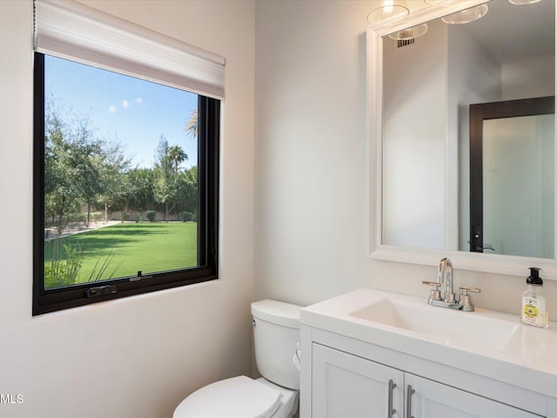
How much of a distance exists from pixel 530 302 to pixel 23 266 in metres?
1.62

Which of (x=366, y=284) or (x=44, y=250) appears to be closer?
(x=44, y=250)

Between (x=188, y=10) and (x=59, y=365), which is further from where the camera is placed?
(x=188, y=10)

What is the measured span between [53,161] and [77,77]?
355 millimetres

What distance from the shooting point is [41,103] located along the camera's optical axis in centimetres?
131

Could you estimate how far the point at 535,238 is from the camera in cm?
119

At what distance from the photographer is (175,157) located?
5.90 feet

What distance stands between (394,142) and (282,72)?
0.75m

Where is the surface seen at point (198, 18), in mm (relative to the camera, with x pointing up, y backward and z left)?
(924, -1748, 389)

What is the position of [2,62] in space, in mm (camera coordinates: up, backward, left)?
(474, -1146, 892)

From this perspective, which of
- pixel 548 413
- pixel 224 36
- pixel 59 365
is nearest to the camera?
pixel 548 413

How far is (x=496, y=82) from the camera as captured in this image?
1249mm

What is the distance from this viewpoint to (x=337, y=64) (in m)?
1.68

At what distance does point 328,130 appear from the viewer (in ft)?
5.62

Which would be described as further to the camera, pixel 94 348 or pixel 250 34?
pixel 250 34

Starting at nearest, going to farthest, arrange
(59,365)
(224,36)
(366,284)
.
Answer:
1. (59,365)
2. (366,284)
3. (224,36)

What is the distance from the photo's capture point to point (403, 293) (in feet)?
4.83

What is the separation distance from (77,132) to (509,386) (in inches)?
64.0

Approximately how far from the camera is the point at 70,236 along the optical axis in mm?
1433

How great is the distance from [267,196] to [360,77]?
757mm

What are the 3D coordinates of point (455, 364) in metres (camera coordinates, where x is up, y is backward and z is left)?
(-0.39, -0.93, -0.45)

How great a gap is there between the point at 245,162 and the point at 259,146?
121 mm

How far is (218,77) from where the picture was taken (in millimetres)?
1827
